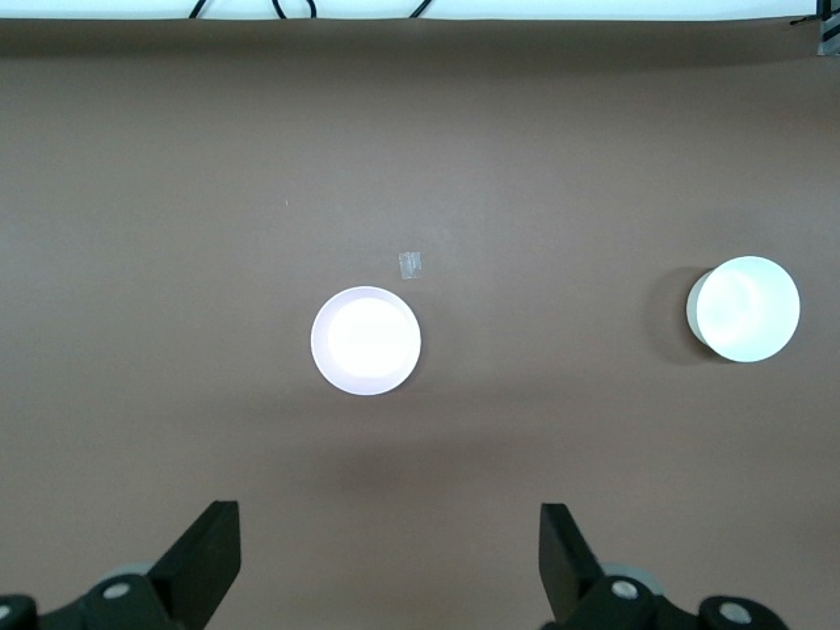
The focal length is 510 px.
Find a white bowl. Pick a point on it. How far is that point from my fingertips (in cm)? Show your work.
Where the fingertips would meet: pixel (392, 513), depth ≈ 16.4 cm
White bowl: pixel (365, 331), depth ≈ 59.7 cm
Forward = object depth − fingertip depth = 59.7 − 16.4 = 43.3 cm
Right of the fingertips ≈ -5.8 cm
Down from the fingertips ≈ -5.0 cm
Distance = √(forward² + right² + down²) = √(43.3² + (-5.8)² + (-5.0)²) = 44.0 cm
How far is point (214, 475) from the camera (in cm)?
60.1
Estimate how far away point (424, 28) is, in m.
0.583
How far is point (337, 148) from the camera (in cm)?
58.6
